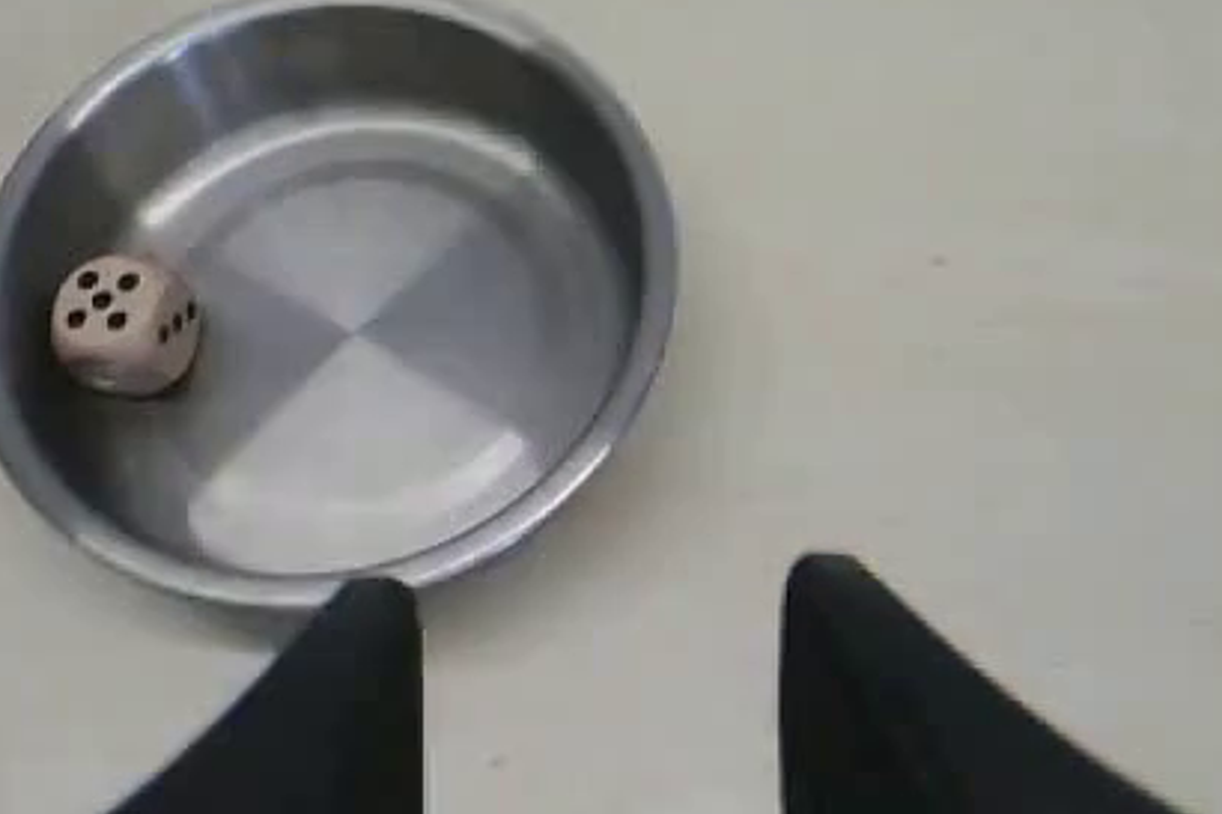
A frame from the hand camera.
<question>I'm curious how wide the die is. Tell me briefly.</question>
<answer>Somewhere near 3.7 cm.</answer>
